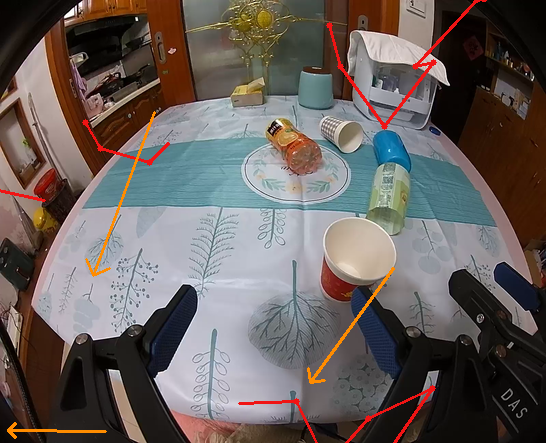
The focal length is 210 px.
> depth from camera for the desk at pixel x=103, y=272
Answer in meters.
0.246 m.
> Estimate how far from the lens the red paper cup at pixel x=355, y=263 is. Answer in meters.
0.190 m.
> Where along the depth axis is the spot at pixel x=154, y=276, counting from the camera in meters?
0.246 m.
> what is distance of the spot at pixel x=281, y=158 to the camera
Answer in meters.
0.392 m.
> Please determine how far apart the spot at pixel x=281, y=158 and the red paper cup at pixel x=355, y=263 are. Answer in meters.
0.273 m.
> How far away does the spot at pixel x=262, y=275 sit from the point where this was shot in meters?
0.247 m.
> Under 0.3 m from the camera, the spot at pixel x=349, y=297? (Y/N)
Y.
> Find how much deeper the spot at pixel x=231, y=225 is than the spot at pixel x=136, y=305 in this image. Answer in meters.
0.077 m.
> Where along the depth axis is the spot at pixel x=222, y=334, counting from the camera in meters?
0.204 m.
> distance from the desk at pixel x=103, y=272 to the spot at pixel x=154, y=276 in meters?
0.107 m.
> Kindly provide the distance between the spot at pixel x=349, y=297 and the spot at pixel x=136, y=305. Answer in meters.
0.258 m.
